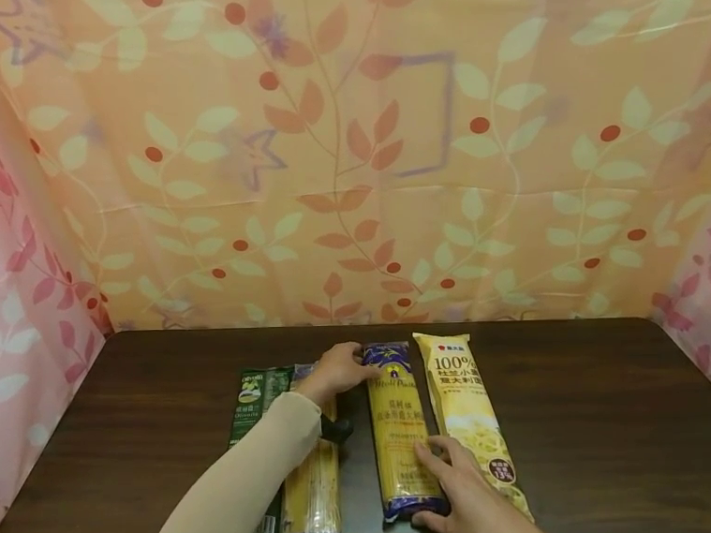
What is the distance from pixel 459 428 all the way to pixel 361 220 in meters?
0.351

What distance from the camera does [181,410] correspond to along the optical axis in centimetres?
71.6

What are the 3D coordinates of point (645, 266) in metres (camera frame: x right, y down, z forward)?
(0.474, -0.003, 0.772)

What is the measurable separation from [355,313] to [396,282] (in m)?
0.114

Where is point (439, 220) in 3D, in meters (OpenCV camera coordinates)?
(0.128, -0.080, 0.688)

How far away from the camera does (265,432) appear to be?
49.4 cm

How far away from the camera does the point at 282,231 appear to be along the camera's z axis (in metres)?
0.679

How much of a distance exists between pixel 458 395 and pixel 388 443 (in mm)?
137

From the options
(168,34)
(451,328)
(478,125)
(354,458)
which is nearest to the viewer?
(168,34)

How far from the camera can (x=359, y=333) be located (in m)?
0.959

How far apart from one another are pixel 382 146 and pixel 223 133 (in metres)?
0.214

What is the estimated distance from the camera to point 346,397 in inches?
27.22

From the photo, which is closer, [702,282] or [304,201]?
[304,201]

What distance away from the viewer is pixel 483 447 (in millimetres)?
611

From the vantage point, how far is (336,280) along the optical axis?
0.763 meters

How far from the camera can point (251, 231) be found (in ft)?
2.207

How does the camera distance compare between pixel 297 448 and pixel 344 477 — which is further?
pixel 344 477

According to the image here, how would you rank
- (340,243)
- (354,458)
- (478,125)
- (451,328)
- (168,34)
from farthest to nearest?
(451,328) > (340,243) > (354,458) > (478,125) > (168,34)

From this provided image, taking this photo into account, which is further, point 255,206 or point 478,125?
point 255,206

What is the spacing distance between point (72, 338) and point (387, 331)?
601 millimetres

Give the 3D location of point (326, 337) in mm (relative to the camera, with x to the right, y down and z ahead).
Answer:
(-62, 165, 933)

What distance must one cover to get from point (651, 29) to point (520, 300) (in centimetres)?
47.3

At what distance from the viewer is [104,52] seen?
0.480 m
